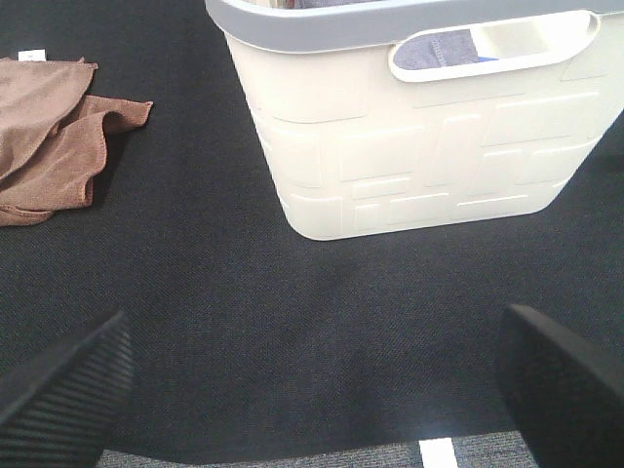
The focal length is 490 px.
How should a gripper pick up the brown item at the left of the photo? It should gently pinch a raised fold of the soft fabric and lift it slowly.
Compare pixel (187, 267) with pixel (558, 139): which one is closer to the camera? Pixel (558, 139)
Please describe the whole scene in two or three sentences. A cream plastic basket with a grey rim stands on a black fabric surface, with some fabric visible inside it. A crumpled brown cloth lies to the left, and dark gripper fingers intrude at the lower corners. A white strip is visible at the bottom edge.
From this vantage point, how far off is the white strip at (439, 453)? 0.296 metres
From the white strip at (439, 453), how far is pixel (558, 139)? 0.201 metres
Please tell me the depth of pixel (2, 155) as seen from the camera. 0.409 metres
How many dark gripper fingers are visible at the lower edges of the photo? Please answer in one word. Two.
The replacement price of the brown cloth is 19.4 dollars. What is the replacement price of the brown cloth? The replacement price of the brown cloth is 19.4 dollars.
